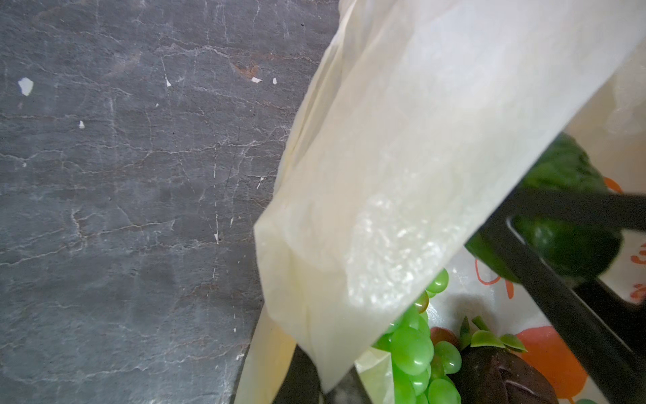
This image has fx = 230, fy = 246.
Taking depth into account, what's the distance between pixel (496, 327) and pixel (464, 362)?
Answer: 57 millimeters
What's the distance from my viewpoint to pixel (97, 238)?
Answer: 128 millimeters
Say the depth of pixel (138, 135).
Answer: 143 millimeters
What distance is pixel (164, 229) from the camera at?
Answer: 138 millimeters
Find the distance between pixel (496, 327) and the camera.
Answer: 195 millimeters
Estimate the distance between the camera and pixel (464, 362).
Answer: 165 millimeters
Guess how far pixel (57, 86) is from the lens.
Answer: 136 millimeters
